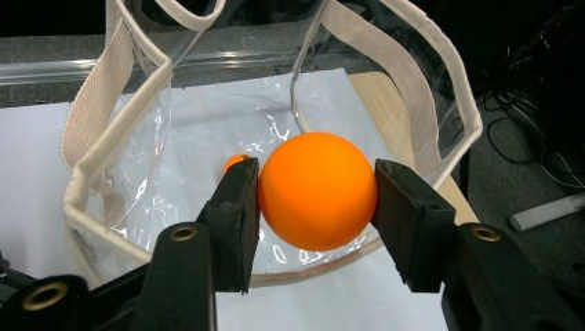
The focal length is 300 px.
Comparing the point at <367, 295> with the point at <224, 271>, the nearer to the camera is the point at <224, 271>.
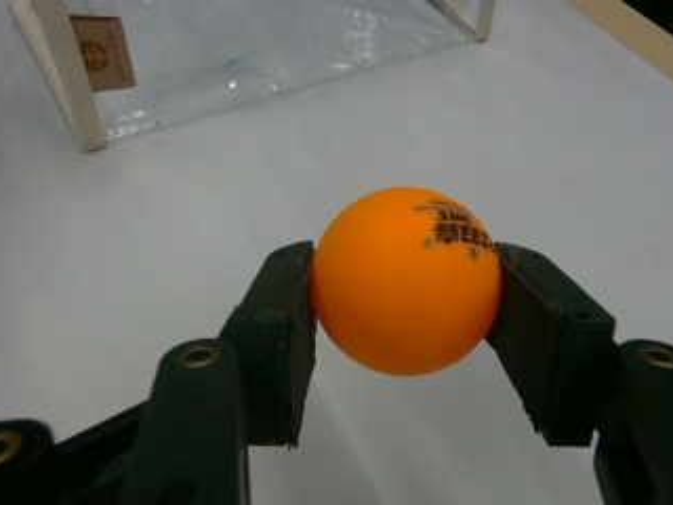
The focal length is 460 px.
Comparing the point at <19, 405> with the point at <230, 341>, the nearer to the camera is the point at <230, 341>.
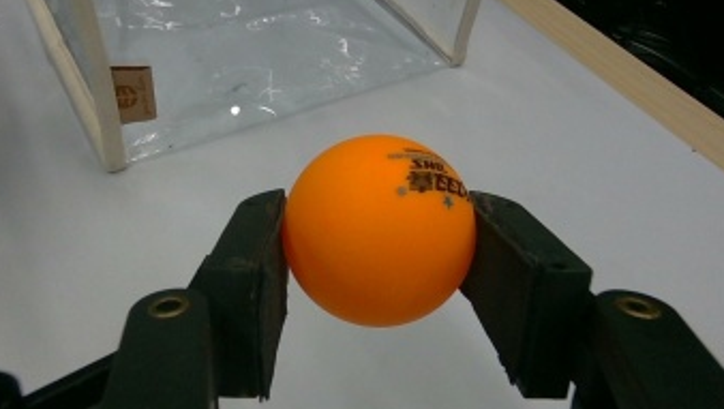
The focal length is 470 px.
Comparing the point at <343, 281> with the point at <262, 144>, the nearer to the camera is the point at <343, 281>.
